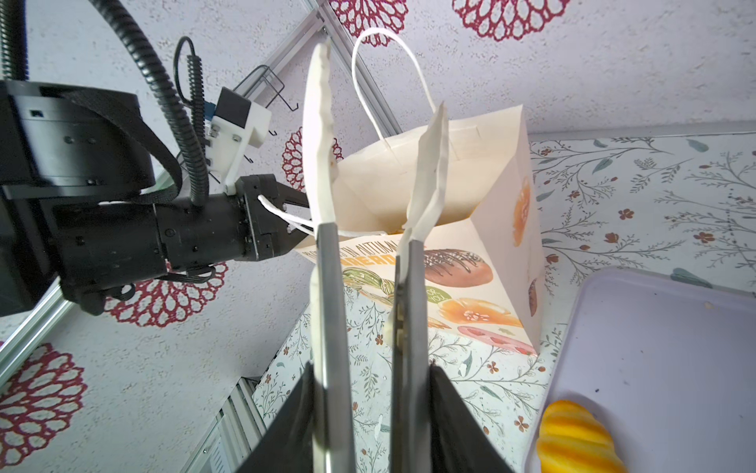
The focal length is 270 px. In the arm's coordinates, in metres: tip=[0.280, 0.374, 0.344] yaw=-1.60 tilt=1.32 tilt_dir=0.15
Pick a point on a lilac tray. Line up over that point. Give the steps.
Lilac tray: pixel (657, 360)
Spot straight below the gripper: (372, 381)
Gap right in the picture ~ 0.140 m
Gap up in the picture ~ 0.073 m
Picture right, in the arm's axes = (cos(yaw), sin(yaw)) = (cos(-1.60), sin(-1.60)) = (-0.029, -1.000)
Picture up, in the arm's axes = (-sin(yaw), cos(yaw)) = (1.000, -0.029)
Move = gap right * picture right + gap up * picture up = 0.140 * (-0.029, -1.000) + 0.073 * (1.000, -0.029) = (0.069, -0.142) m
Goal = tip + move = (0.280, 0.374) + (0.069, -0.142) = (0.349, 0.232) m
Distance to move = sqrt(0.069**2 + (-0.142)**2) = 0.158 m
Lined up to begin with (within 0.02 m)? 0.158 >= 0.02, so no
